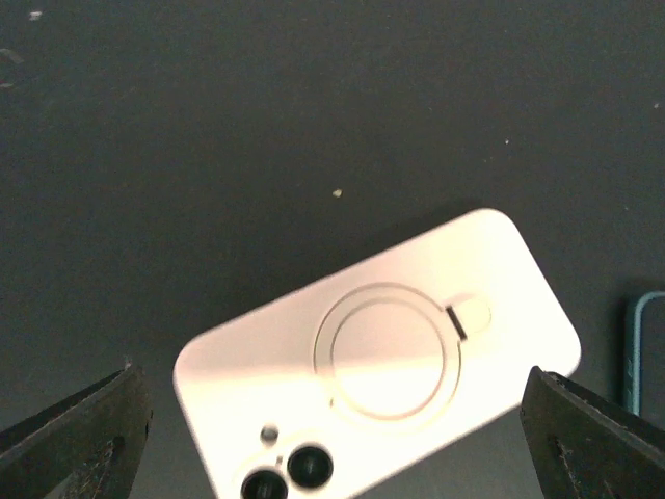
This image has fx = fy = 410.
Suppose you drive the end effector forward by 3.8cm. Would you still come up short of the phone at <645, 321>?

yes

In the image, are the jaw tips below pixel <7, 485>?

no

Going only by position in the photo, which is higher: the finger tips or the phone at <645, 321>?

the phone at <645, 321>

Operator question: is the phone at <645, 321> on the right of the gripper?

yes

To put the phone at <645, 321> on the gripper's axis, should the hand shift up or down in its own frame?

down

